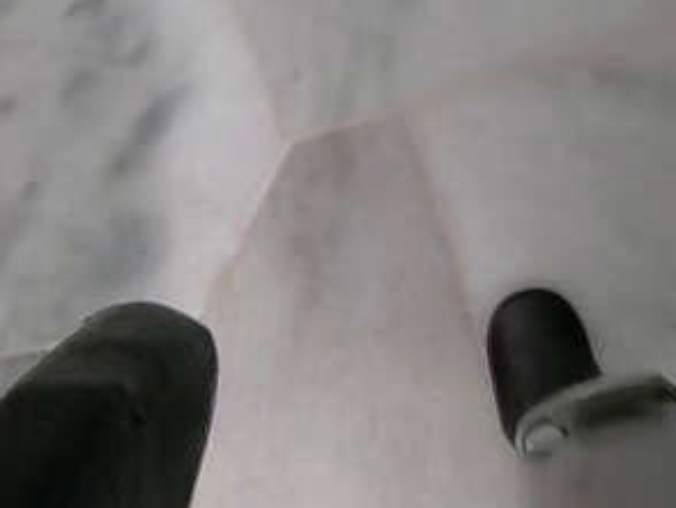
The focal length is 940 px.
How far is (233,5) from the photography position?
0.658 m

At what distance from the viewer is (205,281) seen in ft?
2.153

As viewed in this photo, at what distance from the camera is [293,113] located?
65.2cm

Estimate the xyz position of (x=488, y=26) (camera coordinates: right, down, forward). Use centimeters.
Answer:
(10.3, -15.5, 63.5)

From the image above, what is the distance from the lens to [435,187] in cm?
63.8

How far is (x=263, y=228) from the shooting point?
2.141ft

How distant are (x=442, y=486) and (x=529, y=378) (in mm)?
106

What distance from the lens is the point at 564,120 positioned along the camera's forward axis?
62.7cm

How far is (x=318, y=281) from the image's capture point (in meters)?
0.647

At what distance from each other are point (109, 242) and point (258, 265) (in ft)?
0.341

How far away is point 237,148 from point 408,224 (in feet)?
0.418

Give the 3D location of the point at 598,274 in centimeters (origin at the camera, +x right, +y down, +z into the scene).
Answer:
(17.8, 1.4, 62.0)

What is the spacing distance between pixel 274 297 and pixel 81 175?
0.157m

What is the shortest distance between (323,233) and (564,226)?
165 mm

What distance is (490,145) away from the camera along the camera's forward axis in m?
0.633

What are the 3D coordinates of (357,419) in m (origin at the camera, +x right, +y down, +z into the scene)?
(0.014, 0.113, 0.640)

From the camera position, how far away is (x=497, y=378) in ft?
2.011

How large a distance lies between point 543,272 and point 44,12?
1.262ft
